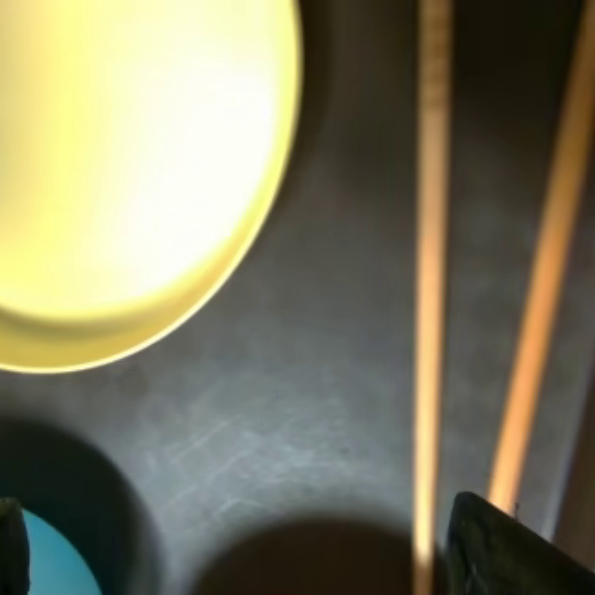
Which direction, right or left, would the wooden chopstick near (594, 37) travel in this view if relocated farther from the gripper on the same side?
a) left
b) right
b
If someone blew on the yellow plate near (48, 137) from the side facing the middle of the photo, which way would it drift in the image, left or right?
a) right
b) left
b
